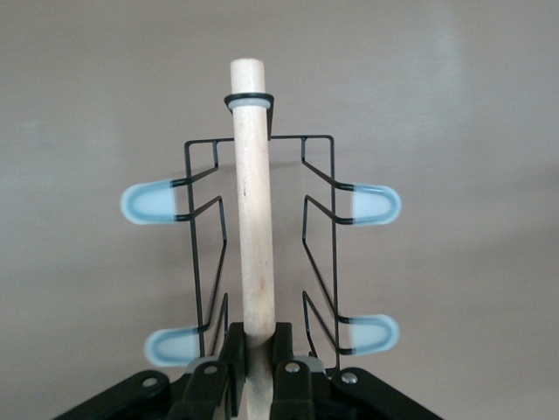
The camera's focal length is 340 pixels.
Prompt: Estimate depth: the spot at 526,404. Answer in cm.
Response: 45.1

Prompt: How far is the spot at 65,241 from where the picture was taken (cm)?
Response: 41.6

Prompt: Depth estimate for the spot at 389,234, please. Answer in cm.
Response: 42.6

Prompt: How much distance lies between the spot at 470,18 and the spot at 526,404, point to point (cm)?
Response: 50.3

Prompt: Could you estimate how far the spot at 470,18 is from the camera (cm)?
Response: 40.6

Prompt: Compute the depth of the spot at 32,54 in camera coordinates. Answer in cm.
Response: 39.6

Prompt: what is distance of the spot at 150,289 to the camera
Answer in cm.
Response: 42.4

